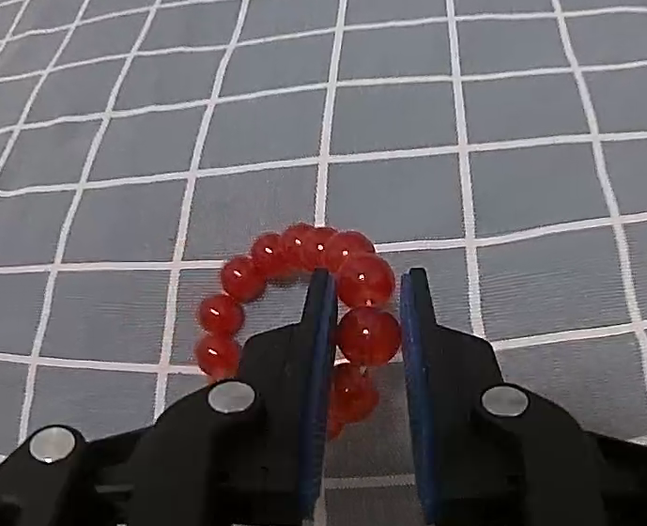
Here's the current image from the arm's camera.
For the log: distance between the surface at (307, 444) and the surface at (617, 331)? [centimetres] Number only.
Answer: 12.3
Work out how far the surface at (617, 331) is from the camera's viewpoint. [centimetres] Number only.
Answer: 15.8
The surface at (305, 235) — depth? [centimetres] Number only.
Answer: 16.7
